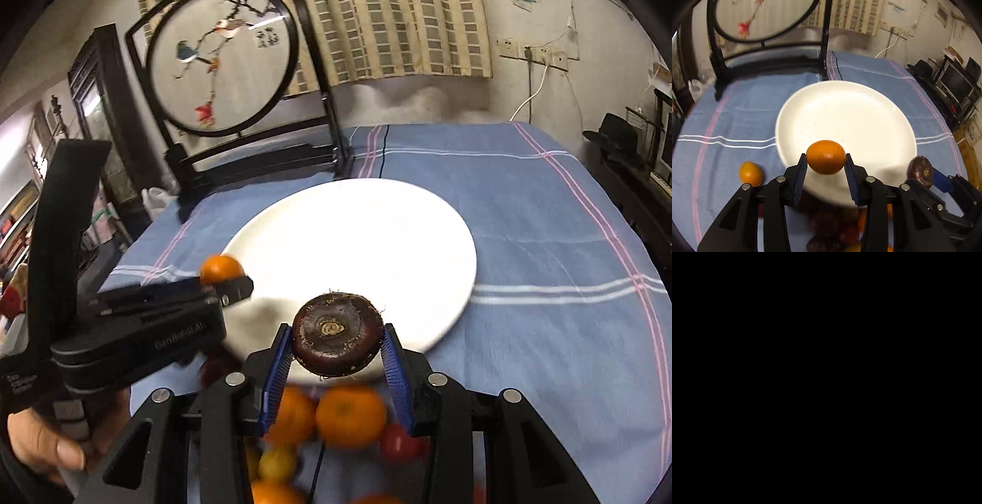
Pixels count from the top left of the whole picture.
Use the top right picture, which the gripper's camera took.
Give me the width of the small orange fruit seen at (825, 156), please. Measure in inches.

Roughly 1.4 inches

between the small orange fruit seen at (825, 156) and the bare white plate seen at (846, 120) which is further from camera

The bare white plate

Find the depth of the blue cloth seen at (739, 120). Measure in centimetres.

Roughly 21.2 centimetres

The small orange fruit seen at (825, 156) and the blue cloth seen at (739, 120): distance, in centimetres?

Roughly 22.3 centimetres

